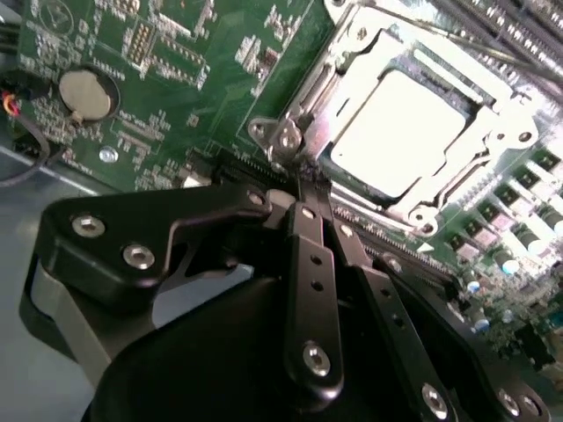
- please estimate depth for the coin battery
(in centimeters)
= 13.6
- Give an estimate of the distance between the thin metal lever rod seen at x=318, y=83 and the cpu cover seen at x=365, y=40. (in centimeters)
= 2.2
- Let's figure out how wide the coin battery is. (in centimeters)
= 2.2
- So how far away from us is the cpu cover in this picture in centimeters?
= 12.0
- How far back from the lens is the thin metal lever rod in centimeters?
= 12.9
